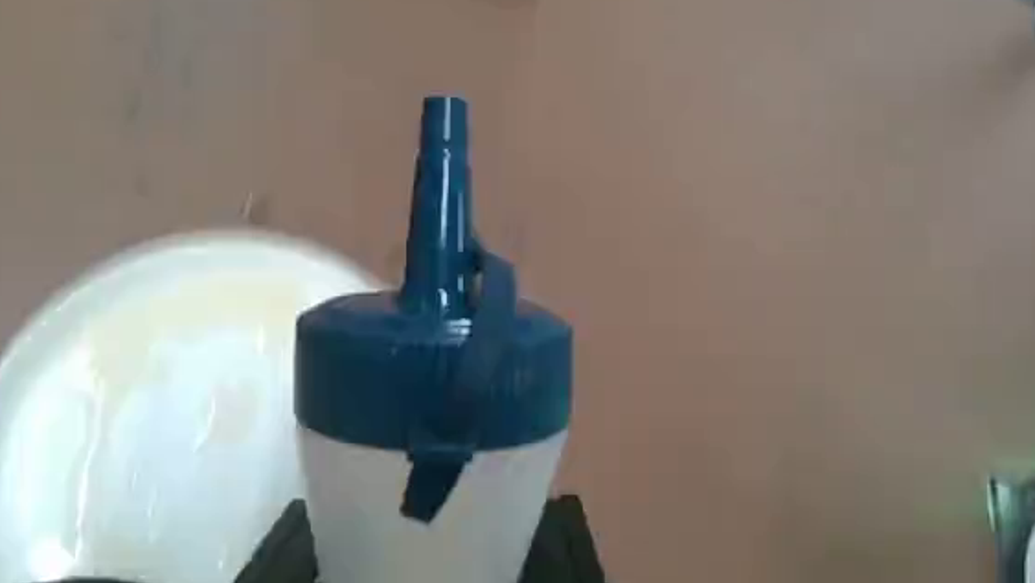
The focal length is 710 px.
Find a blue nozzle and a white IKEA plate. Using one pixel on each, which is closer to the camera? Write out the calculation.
Blue nozzle: at (442, 251), depth: about 11.6 cm
White IKEA plate: at (131, 453), depth: about 26.6 cm
Comparison: 11.6 < 26.6
Closer: blue nozzle
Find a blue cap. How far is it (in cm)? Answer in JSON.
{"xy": [438, 370], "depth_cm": 10.2}
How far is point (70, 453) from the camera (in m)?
0.255
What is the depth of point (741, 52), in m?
0.520
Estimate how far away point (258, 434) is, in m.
0.289
